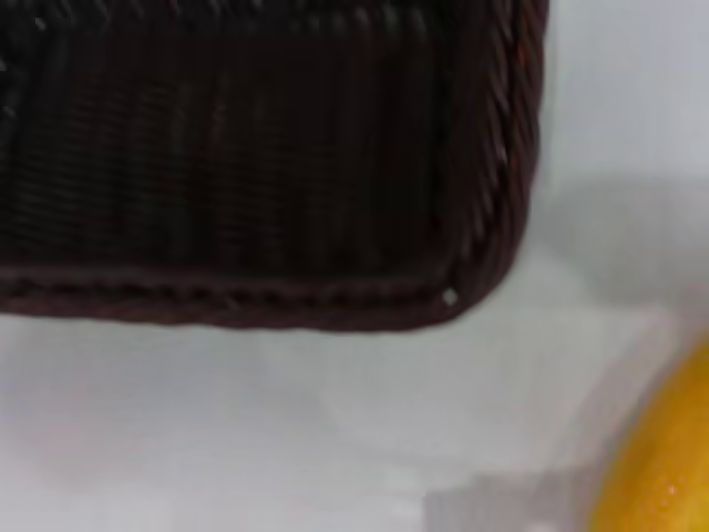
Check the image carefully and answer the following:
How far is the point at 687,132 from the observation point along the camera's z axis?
309 mm

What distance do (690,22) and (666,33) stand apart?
0.012m

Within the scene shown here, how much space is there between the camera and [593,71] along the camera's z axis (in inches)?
12.77

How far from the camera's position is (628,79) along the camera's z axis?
32.1cm

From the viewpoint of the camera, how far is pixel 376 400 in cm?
31.8

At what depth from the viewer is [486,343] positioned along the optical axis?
0.312 m

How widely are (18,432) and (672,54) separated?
0.380m

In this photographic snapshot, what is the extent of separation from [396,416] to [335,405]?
0.099ft

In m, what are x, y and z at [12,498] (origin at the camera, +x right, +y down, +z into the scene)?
(-0.181, 0.120, 0.350)

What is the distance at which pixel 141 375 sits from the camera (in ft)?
1.147

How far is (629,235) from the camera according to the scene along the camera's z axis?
306 millimetres

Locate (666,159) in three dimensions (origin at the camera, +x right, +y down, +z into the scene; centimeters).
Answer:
(13.9, -5.0, 30.9)

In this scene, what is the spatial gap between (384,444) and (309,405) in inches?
1.63

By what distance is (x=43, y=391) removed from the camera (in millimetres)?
360

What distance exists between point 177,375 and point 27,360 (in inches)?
3.54

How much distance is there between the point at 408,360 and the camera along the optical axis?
12.54 inches

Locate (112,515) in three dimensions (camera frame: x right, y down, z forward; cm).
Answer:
(-12.4, 12.3, 33.6)
